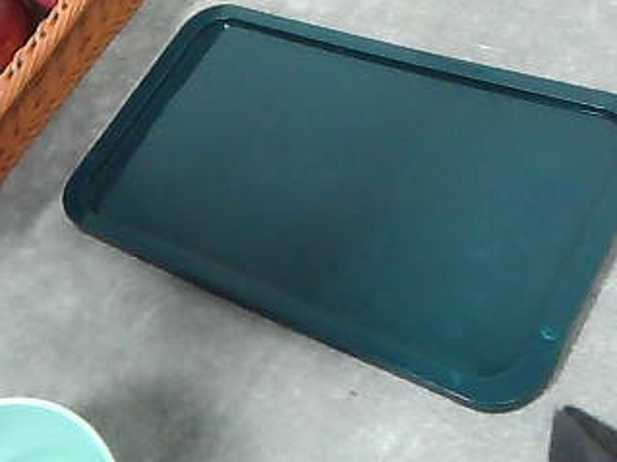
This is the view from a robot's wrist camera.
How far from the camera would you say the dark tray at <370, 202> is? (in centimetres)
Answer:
41.9 centimetres
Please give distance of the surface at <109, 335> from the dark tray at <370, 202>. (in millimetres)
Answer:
142 millimetres
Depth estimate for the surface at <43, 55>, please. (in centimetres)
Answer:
45.0 centimetres
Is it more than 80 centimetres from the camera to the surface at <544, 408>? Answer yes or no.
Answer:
No
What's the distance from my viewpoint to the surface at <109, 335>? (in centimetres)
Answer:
41.8 centimetres
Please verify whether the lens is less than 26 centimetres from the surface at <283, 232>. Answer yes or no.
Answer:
No
